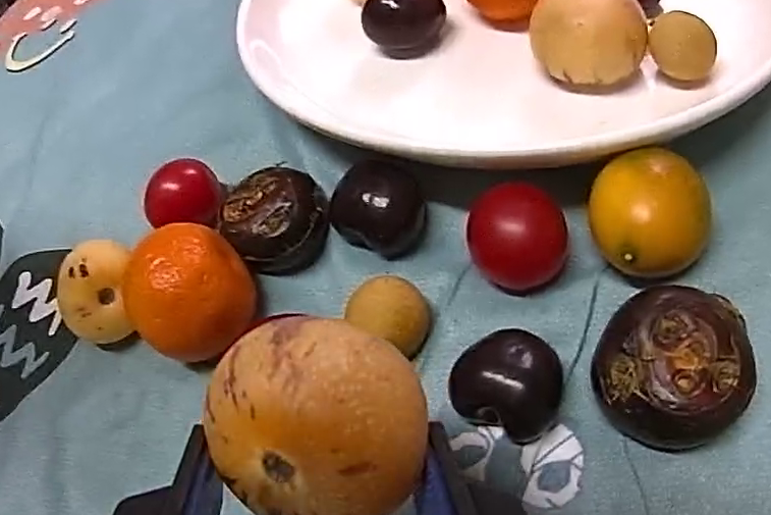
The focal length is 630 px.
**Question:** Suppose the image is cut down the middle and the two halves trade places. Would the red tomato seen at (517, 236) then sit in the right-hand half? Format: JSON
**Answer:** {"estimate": "no"}

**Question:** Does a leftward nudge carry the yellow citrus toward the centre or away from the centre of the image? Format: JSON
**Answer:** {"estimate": "toward the centre"}

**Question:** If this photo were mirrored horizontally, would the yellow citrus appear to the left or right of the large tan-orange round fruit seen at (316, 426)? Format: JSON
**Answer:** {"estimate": "left"}

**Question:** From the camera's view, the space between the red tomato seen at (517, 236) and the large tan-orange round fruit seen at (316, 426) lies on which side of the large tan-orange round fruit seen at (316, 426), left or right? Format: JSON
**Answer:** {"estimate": "right"}

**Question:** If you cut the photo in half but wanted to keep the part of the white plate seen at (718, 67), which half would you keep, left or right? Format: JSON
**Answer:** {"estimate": "right"}

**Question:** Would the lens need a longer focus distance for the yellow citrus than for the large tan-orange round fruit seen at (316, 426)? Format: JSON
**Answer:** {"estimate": "yes"}

